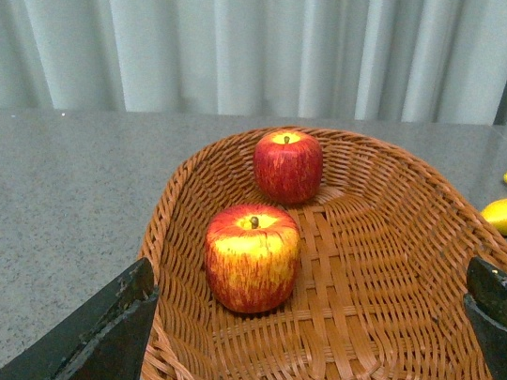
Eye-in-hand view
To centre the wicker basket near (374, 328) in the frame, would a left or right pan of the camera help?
right

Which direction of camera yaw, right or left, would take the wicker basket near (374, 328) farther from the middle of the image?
left

